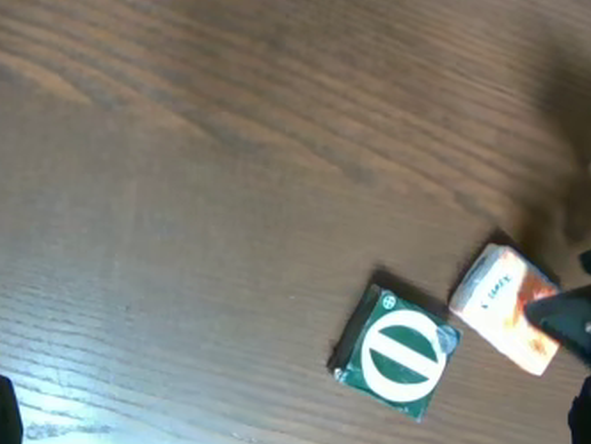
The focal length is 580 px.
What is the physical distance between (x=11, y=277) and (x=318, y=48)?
23.2 cm

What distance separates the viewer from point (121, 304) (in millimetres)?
343

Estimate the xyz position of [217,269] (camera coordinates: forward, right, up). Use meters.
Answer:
(0.356, -0.048, -0.029)

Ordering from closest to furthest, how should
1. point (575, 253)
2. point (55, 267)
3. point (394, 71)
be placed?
point (55, 267), point (394, 71), point (575, 253)

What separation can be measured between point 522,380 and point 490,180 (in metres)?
0.142

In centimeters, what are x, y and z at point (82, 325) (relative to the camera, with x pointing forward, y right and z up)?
(33.8, -12.5, -6.1)

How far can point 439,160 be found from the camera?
389 millimetres

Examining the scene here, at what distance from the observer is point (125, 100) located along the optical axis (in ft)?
1.125

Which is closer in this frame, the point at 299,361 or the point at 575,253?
the point at 299,361

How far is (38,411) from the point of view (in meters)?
0.332

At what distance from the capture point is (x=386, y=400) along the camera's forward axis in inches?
13.98

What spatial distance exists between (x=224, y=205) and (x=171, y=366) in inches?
4.05

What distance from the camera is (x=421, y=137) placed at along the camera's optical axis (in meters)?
0.387

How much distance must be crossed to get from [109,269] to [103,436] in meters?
0.098

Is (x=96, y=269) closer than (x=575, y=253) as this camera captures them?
Yes

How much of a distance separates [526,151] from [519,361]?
0.144 metres

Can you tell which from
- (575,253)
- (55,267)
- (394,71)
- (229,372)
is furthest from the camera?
(575,253)

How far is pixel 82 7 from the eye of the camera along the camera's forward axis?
0.337 meters

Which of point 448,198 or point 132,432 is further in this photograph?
point 448,198

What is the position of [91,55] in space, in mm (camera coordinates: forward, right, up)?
(338, -121, 99)

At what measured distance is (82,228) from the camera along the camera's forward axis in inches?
13.29

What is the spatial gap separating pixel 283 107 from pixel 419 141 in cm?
9.5

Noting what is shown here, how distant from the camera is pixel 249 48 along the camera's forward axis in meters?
0.360
